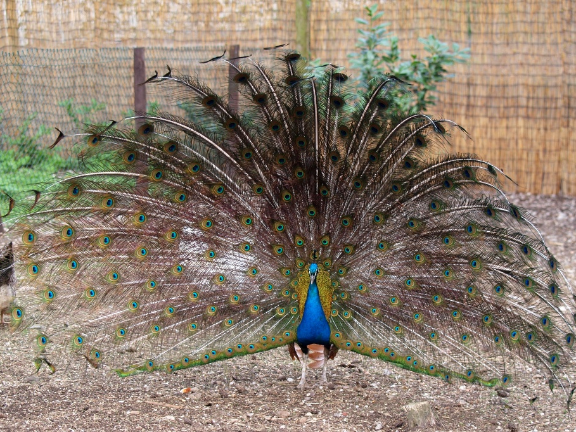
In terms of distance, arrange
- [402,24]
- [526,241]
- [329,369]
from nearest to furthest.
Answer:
1. [526,241]
2. [329,369]
3. [402,24]

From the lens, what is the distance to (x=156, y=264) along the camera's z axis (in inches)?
171

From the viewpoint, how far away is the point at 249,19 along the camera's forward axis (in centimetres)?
1036

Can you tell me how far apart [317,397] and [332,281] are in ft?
2.88

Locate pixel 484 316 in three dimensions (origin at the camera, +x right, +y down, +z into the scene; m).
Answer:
(1.27, 0.65, 4.28)

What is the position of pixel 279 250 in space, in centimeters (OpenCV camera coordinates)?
(-6, 24, 452)

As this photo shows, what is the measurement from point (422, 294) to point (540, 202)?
7.10 meters

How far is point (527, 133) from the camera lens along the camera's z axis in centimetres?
1080

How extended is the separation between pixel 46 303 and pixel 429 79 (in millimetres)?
6668

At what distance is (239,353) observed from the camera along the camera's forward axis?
14.1 feet

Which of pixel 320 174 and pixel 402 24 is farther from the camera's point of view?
pixel 402 24

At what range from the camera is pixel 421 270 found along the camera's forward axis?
14.4 feet

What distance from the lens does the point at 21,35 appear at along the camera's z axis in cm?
1044

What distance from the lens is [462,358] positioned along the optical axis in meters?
4.37

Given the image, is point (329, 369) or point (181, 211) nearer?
point (181, 211)

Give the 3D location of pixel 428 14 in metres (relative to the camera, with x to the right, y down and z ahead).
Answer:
(2.23, -3.22, 10.58)

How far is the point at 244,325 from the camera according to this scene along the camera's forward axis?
446 cm

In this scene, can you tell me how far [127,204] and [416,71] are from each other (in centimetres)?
611

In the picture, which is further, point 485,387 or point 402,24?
point 402,24

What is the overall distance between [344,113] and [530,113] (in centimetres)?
729

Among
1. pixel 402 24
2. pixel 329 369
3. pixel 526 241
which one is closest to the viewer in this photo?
pixel 526 241

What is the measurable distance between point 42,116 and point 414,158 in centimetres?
681

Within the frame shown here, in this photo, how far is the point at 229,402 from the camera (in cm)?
458
